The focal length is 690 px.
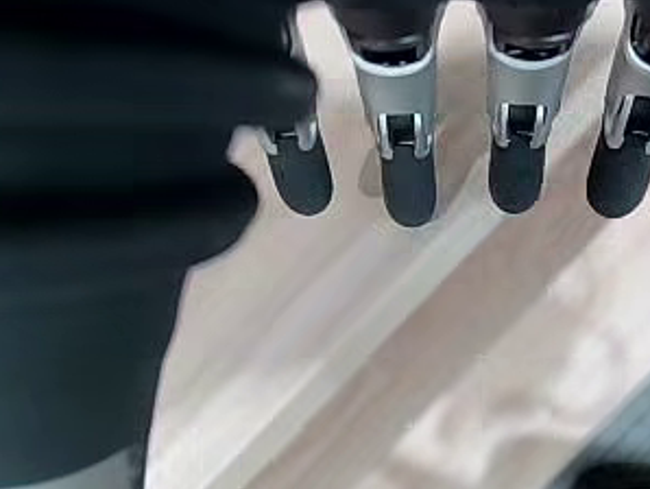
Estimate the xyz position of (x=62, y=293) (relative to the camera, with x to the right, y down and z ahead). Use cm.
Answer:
(-2.0, 0.4, 5.5)

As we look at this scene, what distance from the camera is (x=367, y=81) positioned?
0.475ft

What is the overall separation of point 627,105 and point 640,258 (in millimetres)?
456

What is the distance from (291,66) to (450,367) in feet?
1.66

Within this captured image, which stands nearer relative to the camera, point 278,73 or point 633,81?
point 278,73

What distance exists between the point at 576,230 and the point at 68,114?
0.54m

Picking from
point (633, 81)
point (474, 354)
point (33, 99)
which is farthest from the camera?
point (474, 354)

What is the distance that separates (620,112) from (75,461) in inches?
5.14

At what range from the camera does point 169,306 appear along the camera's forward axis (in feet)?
0.21

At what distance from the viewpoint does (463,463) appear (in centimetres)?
54.8

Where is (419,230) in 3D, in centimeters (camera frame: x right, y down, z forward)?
(2.6, -0.4, 18.9)

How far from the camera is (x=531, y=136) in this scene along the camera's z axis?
162mm

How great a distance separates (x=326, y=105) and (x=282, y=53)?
5.28 inches

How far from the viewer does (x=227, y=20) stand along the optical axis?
0.06 metres

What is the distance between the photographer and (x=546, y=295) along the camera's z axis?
0.55m

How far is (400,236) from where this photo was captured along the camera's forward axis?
7.54 inches

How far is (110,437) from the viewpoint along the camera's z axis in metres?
0.07

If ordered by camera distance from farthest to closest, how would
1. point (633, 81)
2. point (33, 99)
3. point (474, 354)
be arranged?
point (474, 354)
point (633, 81)
point (33, 99)

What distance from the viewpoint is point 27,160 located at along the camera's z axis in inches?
2.00

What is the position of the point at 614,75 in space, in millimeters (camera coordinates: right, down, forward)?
(60, -34, 145)

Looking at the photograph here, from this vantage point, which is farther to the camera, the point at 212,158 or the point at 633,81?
the point at 633,81

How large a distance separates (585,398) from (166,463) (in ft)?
1.50
